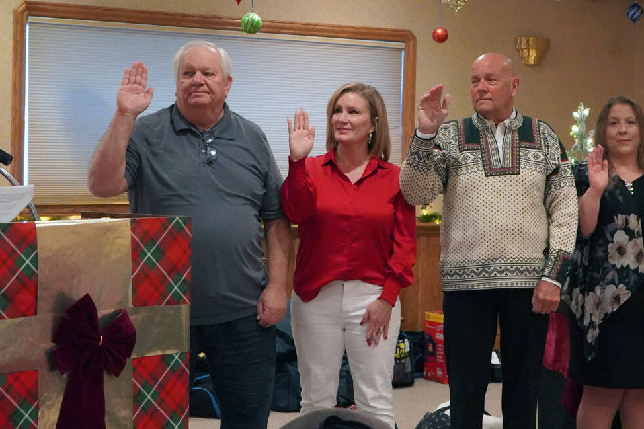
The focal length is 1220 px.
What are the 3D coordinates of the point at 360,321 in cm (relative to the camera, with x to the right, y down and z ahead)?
(12, 33, 382)

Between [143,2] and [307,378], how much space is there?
13.3 ft

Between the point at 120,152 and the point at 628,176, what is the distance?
1786 millimetres

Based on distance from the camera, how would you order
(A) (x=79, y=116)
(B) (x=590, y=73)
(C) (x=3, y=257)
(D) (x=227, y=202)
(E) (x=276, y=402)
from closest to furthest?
(C) (x=3, y=257)
(D) (x=227, y=202)
(E) (x=276, y=402)
(A) (x=79, y=116)
(B) (x=590, y=73)

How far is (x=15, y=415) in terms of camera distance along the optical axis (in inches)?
85.5

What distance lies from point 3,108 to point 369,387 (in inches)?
152

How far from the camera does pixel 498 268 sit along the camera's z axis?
3828mm

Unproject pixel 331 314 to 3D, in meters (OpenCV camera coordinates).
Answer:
(0.03, 0.31, 3.83)

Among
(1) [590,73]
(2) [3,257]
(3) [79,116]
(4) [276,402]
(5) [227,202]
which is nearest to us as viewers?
(2) [3,257]

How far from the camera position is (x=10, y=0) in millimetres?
6979

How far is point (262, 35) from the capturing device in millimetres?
7797

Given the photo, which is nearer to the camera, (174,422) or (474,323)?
(174,422)

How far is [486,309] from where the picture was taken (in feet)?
12.8

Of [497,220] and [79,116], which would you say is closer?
[497,220]

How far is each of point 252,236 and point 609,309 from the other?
4.20ft

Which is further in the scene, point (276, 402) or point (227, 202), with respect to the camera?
point (276, 402)

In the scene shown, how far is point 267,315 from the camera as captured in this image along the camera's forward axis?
360 cm

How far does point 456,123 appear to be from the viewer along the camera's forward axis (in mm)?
3937

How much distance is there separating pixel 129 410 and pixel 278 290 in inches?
52.3

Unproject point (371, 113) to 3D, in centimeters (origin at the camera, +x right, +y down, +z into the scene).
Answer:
(16, -32, 388)

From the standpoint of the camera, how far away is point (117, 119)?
3.16 m

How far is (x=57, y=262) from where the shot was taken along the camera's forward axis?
220 centimetres

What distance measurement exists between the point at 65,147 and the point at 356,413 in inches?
205
